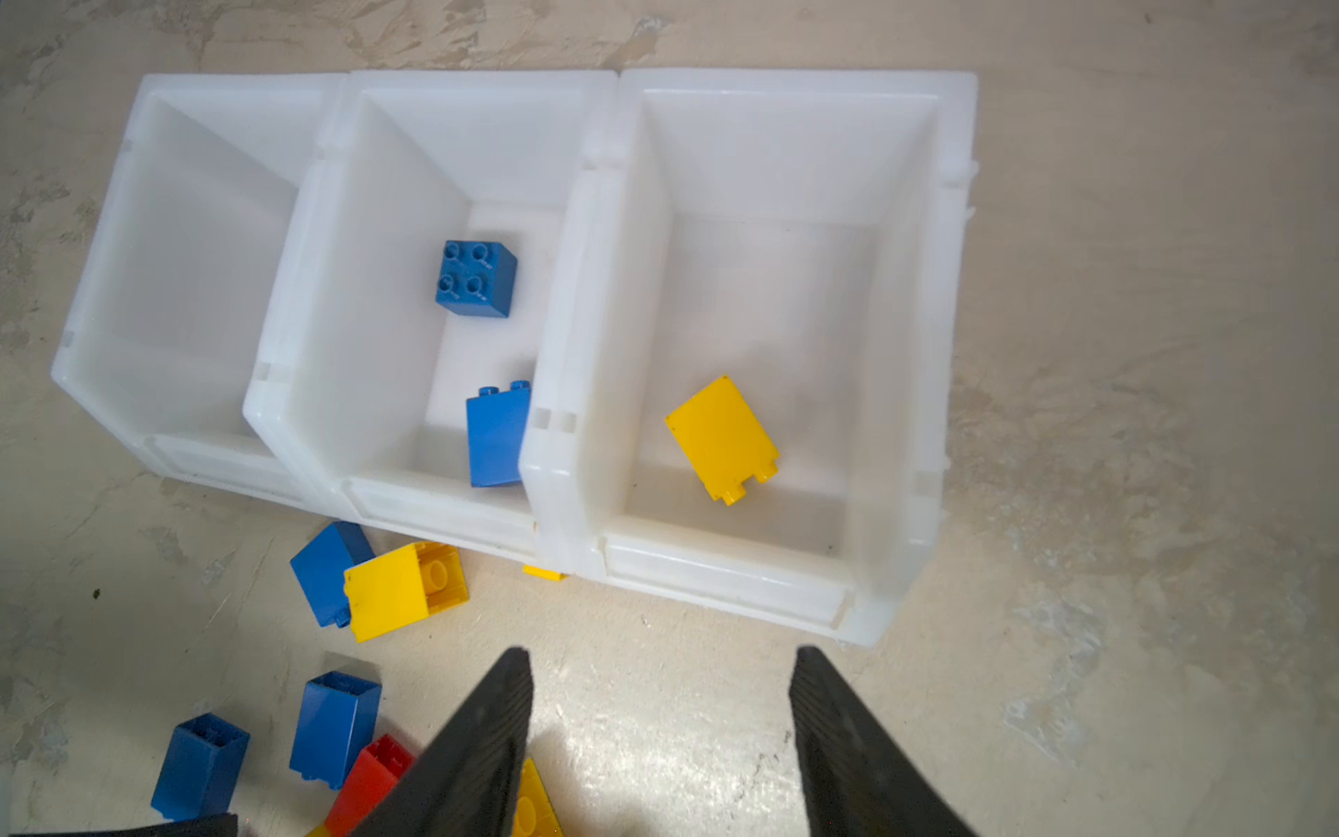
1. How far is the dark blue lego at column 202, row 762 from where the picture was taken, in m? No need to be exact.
Around 0.24m.
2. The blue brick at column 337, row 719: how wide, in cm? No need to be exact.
Just about 4cm.
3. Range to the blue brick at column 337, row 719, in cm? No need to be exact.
23cm from the camera.
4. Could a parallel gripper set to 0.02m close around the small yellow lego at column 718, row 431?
No
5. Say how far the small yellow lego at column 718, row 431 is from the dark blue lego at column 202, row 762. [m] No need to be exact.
approx 0.31m
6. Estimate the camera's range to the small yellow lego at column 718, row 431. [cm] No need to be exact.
That's 19cm.
